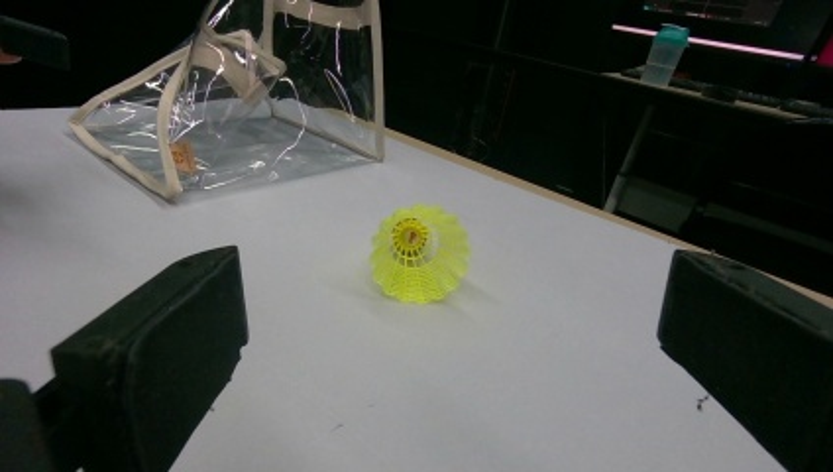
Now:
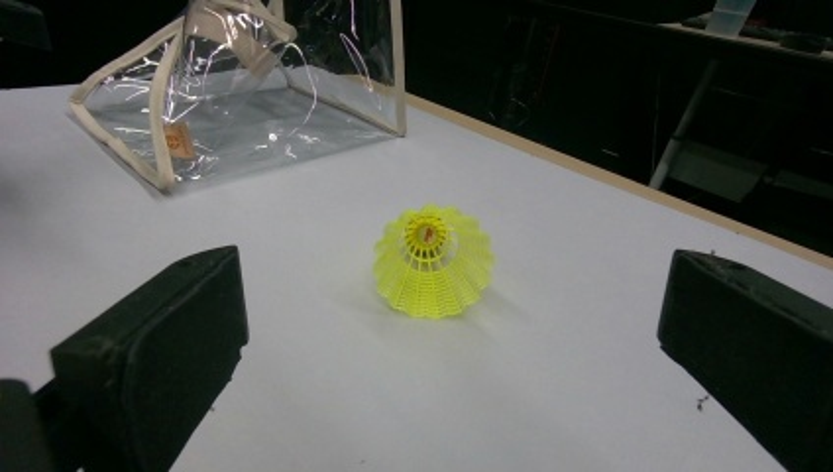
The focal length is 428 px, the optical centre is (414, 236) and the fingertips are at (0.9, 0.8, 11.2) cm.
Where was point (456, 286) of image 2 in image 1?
[438, 277]
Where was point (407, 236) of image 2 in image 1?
[394, 238]
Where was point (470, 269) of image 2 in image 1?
[449, 261]
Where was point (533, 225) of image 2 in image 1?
[501, 234]
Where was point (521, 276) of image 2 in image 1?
[493, 272]
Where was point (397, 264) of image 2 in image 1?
[387, 259]
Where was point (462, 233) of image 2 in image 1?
[442, 231]
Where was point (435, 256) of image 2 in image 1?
[418, 255]
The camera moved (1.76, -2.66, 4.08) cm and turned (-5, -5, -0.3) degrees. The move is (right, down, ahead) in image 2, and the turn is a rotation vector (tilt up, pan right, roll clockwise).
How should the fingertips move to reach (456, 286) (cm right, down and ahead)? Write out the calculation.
Match in image 1: (438, 277)
Lens distortion: small
Corrected for the turn = (438, 277) rotated by (5, 5, 0.3) degrees = (475, 240)
Disparity in y = 240 - 286 = -46 px
Pixels from centre = 240 - 236 = 4 px
Depth = (focal length * move down - pixels from centre * move ahead) / disparity = (428 * (-2.66) - 4 * 4.08) / (-46) = (-1138.48 - 16.32) / (-46) = -1154.8 / (-46) = 25.1 cm
Right of the camera = (x - centre x) * depth / focal length = (456 - 414) * 25.1 / 428 = 2.5 cm
Down from the camera = (y - centre y) * depth / focal length = (286 - 236) * 25.1 / 428 = 2.9 cm
Offset = (right, down, depth) - fingertips = (2.5, 2.9, 25.1) - (0.9, 0.8, 11.2) = (1.6, 2.1, 13.9) cm
Between the fingers? no
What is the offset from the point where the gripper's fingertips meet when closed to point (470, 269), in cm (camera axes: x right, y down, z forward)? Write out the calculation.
Match in image 1: (449, 261)
Lens distortion: small
Corrected for the turn = (449, 261) rotated by (5, 5, 0.3) degrees = (487, 224)
Disparity in y = 224 - 269 = -45 px
Pixels from centre = 224 - 236 = -12 px
Depth = (focal length * move down - pixels from centre * move ahead) / disparity = (428 * (-2.66) - (-12) * 4.08) / (-45) = (-1138.48 - (-48.96)) / (-45) = -1089.52 / (-45) = 24.2 cm
Right of the camera = (x - centre x) * depth / focal length = (470 - 414) * 24.2 / 428 = 3.2 cm
Down from the camera = (y - centre y) * depth / focal length = (269 - 236) * 24.2 / 428 = 1.9 cm
Offset = (right, down, depth) - fingertips = (3.2, 1.9, 24.2) - (0.9, 0.8, 11.2) = (2.3, 1.1, 13.0) cm
Between the fingers? no
